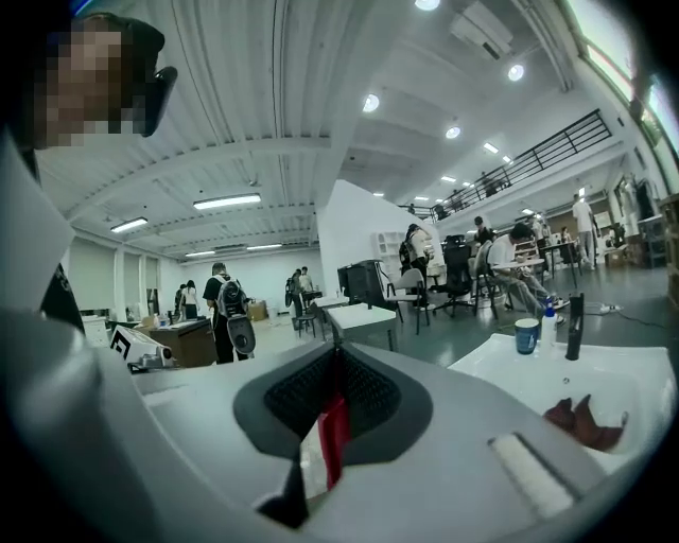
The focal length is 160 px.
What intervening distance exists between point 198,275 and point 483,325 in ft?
23.284

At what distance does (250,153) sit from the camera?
159.0 cm

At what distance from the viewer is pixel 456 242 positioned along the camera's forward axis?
1.960 m

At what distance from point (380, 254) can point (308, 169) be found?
2.703 metres

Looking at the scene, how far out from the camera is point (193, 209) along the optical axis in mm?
2594

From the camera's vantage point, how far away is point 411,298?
1.855 metres

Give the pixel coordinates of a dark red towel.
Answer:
(584, 420)

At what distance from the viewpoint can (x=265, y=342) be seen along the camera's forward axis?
2.942 meters

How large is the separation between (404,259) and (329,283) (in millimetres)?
1507

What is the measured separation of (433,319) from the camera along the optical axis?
2.069 meters

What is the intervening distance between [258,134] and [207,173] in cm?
108.6

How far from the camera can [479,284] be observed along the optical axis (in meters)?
1.694

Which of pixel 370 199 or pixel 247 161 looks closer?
pixel 247 161

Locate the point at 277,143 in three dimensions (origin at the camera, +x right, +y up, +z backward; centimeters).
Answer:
(-76.6, 150.7, -163.9)

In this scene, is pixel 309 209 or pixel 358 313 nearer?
pixel 358 313

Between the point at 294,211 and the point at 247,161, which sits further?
the point at 294,211

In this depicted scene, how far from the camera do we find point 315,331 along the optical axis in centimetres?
337.3

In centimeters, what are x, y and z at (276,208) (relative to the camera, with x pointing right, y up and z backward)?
(-144.0, 130.1, -343.1)
